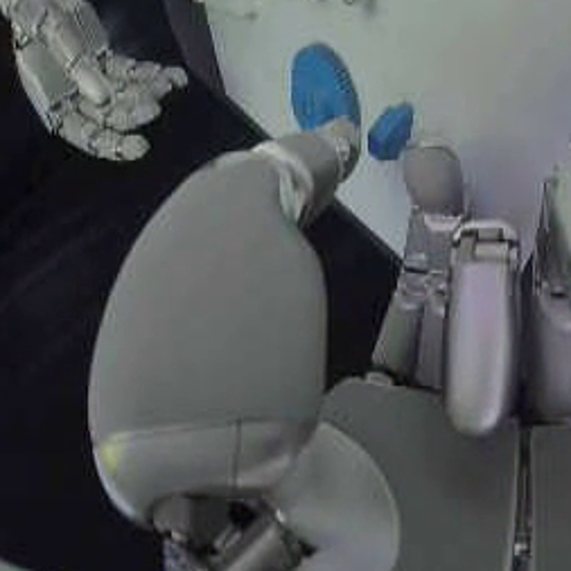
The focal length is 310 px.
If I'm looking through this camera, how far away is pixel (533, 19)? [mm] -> 64 mm
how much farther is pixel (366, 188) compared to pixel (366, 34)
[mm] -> 81 mm
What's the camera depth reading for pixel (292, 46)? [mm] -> 205 mm
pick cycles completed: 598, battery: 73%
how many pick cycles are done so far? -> 598 pick cycles have been completed.
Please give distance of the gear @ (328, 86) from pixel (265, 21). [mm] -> 95 mm
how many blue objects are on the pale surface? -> There are two blue objects.
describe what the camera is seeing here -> A grey robotic hand is up close near blue pieces on a pale surface, with another robotic hand at the top left over a dark area.
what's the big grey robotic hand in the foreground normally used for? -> gripping and handling objects
